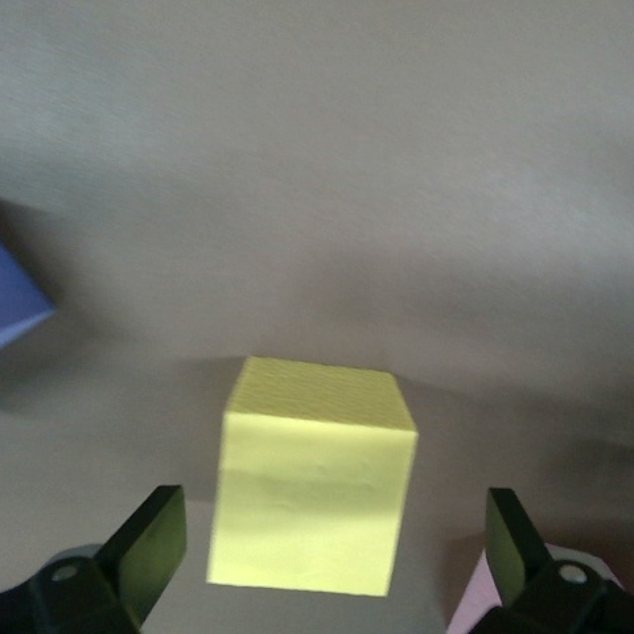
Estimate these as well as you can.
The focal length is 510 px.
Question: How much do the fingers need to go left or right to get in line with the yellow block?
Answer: left by 0.5 centimeters

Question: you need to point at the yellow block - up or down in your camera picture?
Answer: up

